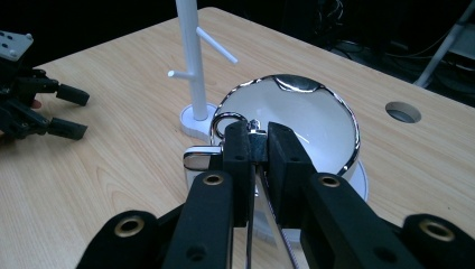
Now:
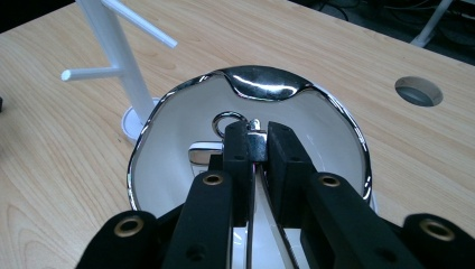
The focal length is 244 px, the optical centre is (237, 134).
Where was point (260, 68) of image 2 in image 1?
[294, 76]
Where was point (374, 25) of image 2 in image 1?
[377, 69]
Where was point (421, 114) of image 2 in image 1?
[404, 128]
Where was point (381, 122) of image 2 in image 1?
[373, 131]
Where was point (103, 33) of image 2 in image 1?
[191, 51]
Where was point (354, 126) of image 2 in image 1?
[349, 111]
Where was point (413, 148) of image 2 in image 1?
[397, 150]
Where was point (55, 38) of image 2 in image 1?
[121, 57]
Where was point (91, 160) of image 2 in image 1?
[155, 142]
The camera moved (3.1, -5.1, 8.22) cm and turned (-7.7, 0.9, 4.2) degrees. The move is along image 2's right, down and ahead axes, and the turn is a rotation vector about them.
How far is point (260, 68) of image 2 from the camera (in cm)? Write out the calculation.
In image 1: (294, 76)
Lens distortion: small
Corrected for the turn = (294, 76) rotated by (7.7, -0.9, -4.2) degrees = (287, 36)
Shift in y = 36 - 68 = -32 px
Pixels from centre = 36 - 134 = -98 px
Depth = (focal length × move down - pixels from centre × move ahead) / shift = (244 × (-5.1) - (-98) × 8.22) / (-32) = (-1244.4 - (-805.56)) / (-32) = -438.84 / (-32) = 13.7 cm
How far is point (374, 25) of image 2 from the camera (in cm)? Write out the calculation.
In image 1: (377, 69)
Lens distortion: small
Corrected for the turn = (377, 69) rotated by (7.7, -0.9, -4.2) degrees = (372, 23)
Shift in x = 372 - 374 = -2 px, too small to triangulate
Depth ≈ 143.8 cm
